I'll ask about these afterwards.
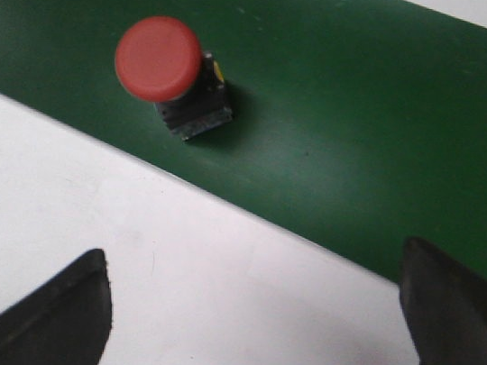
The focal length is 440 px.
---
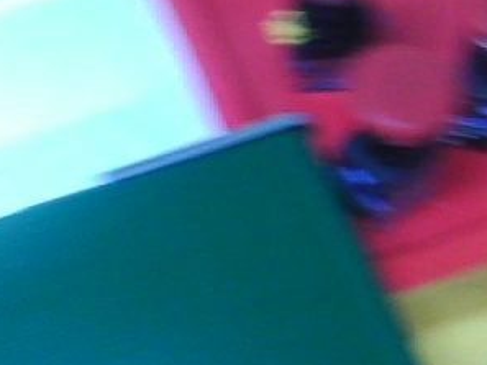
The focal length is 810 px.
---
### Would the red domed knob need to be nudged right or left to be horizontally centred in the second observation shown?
left

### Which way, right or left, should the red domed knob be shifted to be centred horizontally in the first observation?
right

